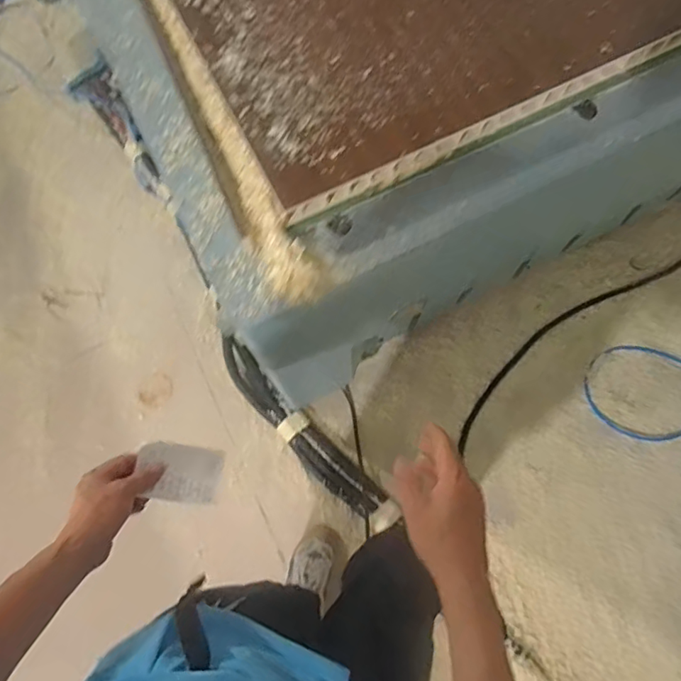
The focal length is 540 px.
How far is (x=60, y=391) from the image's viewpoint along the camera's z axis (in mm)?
1607

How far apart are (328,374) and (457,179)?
71.5 cm

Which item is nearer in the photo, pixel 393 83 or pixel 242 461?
pixel 393 83

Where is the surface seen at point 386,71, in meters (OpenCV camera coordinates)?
(0.071, -0.409, 0.822)

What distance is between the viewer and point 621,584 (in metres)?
1.375

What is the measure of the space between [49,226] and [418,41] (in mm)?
1364

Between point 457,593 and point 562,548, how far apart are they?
3.655 feet

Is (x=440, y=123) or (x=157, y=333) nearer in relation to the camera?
(x=440, y=123)

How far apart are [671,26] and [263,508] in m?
1.335

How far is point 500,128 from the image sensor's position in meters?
0.833

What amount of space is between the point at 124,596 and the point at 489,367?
1.142 m

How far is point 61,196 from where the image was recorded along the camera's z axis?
1.746 m

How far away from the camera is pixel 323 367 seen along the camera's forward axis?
56.33 inches

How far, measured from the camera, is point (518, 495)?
144.6cm

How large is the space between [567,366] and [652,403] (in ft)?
0.828

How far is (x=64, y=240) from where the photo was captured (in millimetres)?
1697

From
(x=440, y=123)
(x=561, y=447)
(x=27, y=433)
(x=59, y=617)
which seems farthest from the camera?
(x=27, y=433)

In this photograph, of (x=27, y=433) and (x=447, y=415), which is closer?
(x=447, y=415)

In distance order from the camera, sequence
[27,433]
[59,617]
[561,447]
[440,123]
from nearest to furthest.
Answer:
[440,123] → [59,617] → [561,447] → [27,433]

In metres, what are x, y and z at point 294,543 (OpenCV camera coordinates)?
(-0.120, 0.529, 1.414)

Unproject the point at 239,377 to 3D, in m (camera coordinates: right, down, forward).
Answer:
(-0.287, 0.104, 1.539)

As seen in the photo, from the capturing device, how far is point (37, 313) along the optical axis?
64.32 inches

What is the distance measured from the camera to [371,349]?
1567 mm
